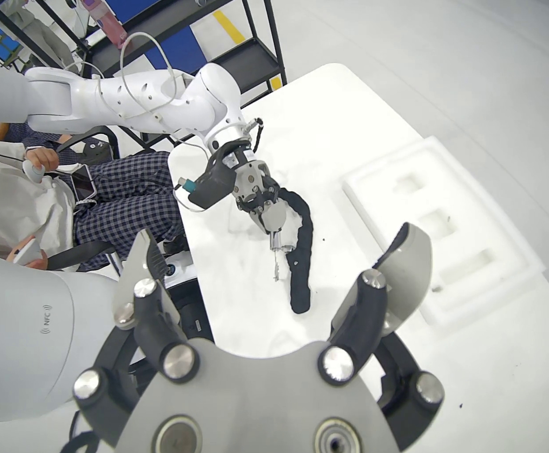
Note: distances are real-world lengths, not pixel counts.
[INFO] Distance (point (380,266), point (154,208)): 72.6cm
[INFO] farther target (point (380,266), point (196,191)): point (196,191)
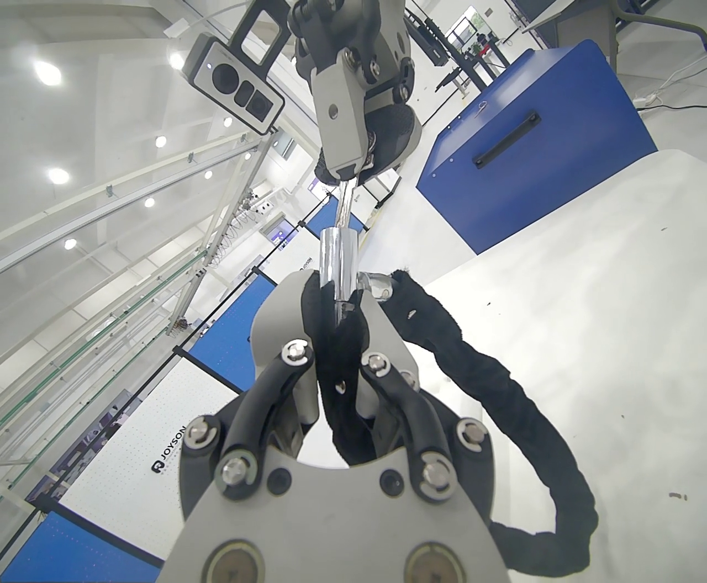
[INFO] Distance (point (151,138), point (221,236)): 242.8cm
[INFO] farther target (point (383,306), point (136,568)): point (136,568)
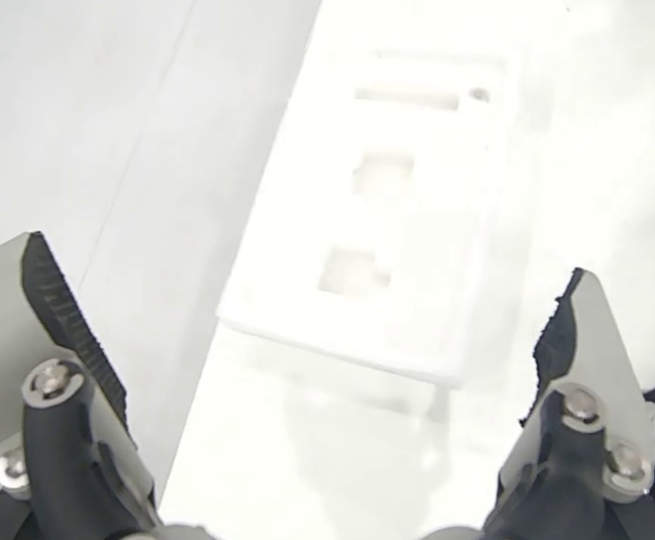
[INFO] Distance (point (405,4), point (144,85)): 106.2cm
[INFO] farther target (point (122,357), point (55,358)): point (122,357)
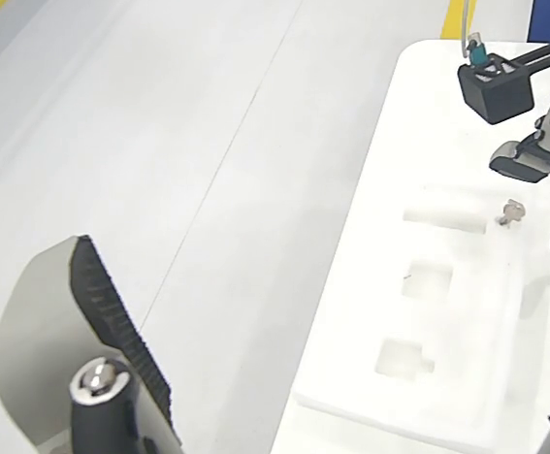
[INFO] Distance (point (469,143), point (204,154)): 115.2cm
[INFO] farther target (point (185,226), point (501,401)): point (185,226)
